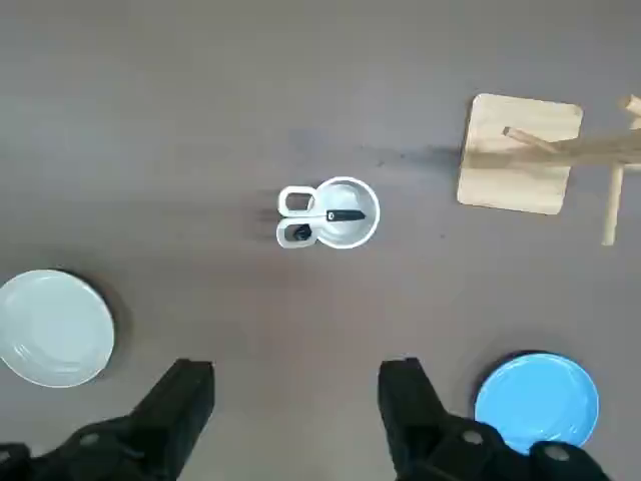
Please tell me the depth of the scissors near (305,221) as seen from the camera.
approximately 53.8 cm
The white mug near (351,232) is how far from the camera?
approximately 56.5 cm
How much extra distance from the camera does the point at (313,163) have compared with the point at (594,148)?
approximately 19.8 cm
Checking: how far is the point at (72,268) from my camera right now?
approximately 62.0 cm
What's the distance to the point at (531,313) from the camera position?
approximately 61.6 cm
Straight-line distance, the point at (138,116) to the scissors near (305,221)?
approximately 30.3 cm
How far does the camera sit from the point at (216,218)?
approximately 60.2 cm
